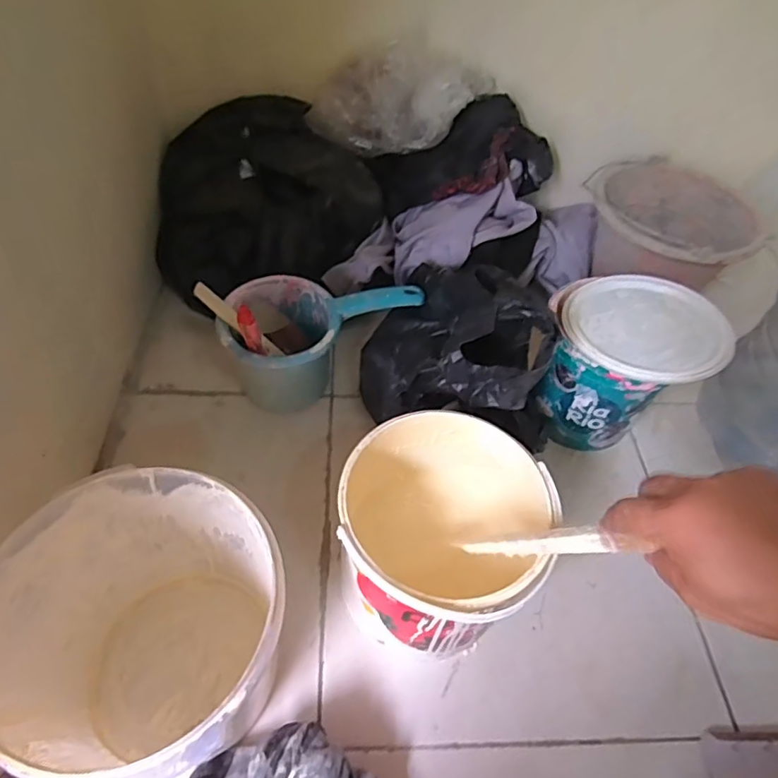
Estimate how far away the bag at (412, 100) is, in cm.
77.4
